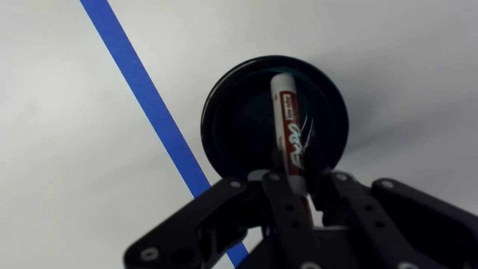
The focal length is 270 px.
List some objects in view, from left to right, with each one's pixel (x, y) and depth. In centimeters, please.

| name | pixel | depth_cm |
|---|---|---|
| blue tape strip | [100, 12] | 25.8 |
| black bowl | [237, 129] | 21.7 |

